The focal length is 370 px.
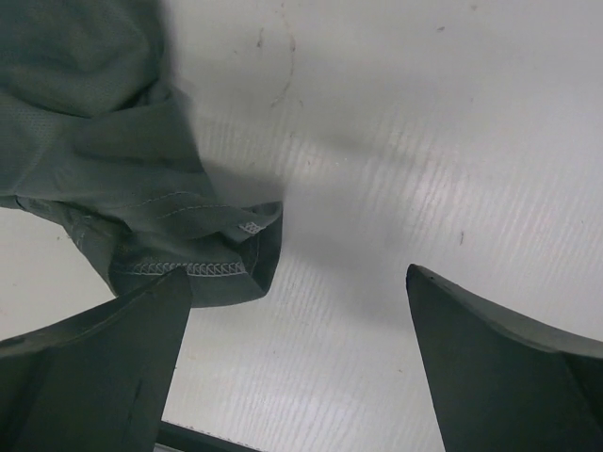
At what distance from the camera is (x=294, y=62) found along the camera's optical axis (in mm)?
173

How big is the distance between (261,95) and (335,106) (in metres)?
0.04

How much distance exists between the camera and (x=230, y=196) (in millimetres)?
192

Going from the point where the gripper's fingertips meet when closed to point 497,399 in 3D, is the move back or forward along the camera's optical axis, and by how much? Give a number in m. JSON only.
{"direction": "back", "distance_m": 0.069}

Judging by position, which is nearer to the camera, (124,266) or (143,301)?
(143,301)

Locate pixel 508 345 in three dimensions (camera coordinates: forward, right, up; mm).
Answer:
(77, 44, -24)

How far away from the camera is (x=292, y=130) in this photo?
0.592 feet

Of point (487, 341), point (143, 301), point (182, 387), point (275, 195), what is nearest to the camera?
point (487, 341)

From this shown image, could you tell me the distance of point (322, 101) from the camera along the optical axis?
176 millimetres

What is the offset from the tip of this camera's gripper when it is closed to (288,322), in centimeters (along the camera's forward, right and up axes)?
(5.9, -0.6, -3.4)

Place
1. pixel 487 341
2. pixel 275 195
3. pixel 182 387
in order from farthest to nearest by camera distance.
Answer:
pixel 182 387, pixel 275 195, pixel 487 341

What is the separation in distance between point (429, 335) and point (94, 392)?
0.10 meters

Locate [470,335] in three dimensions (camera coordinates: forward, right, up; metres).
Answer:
(0.093, 0.043, -0.027)

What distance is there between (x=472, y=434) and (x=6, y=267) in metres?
0.26

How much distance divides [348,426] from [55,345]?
0.20 metres

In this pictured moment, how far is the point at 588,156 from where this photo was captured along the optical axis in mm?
171

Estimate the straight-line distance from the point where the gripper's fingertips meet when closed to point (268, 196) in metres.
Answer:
0.06

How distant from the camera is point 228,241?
17.4cm

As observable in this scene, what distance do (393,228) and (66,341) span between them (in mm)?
149

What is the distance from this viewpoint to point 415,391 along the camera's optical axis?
21.2 cm

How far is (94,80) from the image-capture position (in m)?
0.16

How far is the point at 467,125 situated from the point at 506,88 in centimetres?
2.3

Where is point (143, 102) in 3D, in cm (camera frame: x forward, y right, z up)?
(17.1, -7.4, 6.1)

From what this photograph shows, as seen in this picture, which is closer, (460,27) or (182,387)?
(460,27)

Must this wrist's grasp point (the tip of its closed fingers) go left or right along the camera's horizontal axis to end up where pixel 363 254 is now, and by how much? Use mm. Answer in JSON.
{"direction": "right", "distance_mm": 33}

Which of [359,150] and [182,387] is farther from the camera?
[182,387]

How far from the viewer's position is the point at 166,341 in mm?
121
